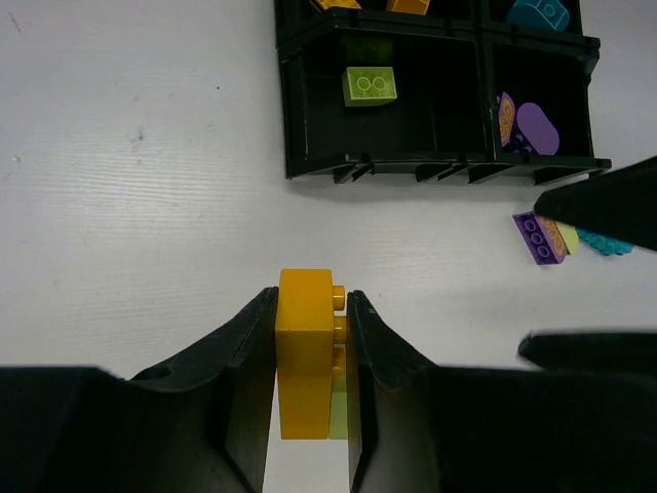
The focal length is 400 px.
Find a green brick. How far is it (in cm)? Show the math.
Pixel: (368, 86)
Endpoints: (370, 67), (370, 106)
Span in the image = 106 - 67 = 39 px
True span ≈ 3.7 cm
Distance from the camera = focal length * true span / span in the image = 400 * 3.7 / 39 = 37.9 cm
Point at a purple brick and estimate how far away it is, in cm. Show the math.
Pixel: (539, 231)
Endpoints: (529, 212), (555, 263)
Span in the image = sqrt((555 - 529)^2 + (263 - 212)^2) = 57 px
True span ≈ 6.3 cm
Distance from the camera = focal length * true span / span in the image = 400 * 6.3 / 57 = 44.2 cm
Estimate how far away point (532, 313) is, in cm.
44.0
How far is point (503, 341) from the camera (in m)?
0.428
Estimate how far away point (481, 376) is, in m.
0.034
